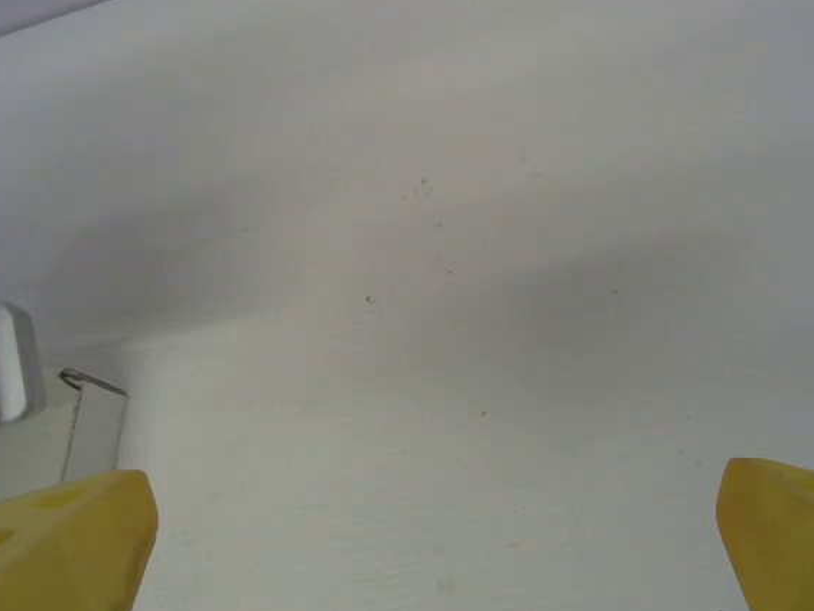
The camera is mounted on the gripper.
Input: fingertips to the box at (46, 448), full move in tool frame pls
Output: left: 7.9 in, then down: 5.5 in, then forward: 6.1 in
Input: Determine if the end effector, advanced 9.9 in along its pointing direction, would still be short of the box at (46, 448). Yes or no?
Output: no
